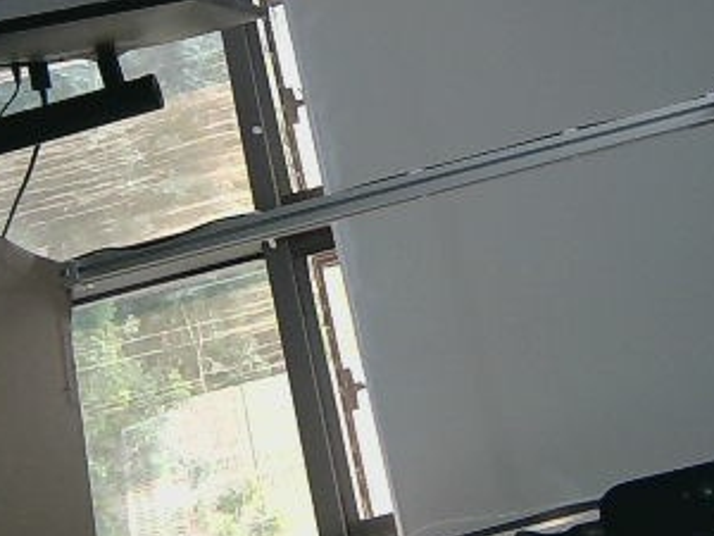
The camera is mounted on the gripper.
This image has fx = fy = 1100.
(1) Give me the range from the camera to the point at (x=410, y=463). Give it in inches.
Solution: 102 in
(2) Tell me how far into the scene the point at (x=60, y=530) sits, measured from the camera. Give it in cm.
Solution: 129 cm
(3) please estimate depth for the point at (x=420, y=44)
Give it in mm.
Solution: 2867 mm
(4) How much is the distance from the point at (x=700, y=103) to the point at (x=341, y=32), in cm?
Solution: 164 cm
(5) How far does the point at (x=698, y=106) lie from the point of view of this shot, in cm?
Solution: 140 cm
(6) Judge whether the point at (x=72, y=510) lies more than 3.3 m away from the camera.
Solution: No
